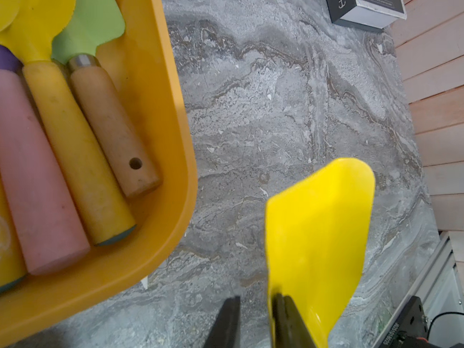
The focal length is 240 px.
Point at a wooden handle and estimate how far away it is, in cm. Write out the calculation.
Pixel: (92, 84)
Edges: (83, 66), (144, 191)
Apparent span = sqrt((144 - 83)^2 + (191 - 66)^2) = 139 px
Physical span: about 8.0 cm
Depth = focal length * physical span / apparent span = 240 * 8.0 / 139 = 13.8 cm
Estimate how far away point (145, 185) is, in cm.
14.3
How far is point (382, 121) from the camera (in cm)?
41.2
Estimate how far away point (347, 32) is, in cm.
37.6
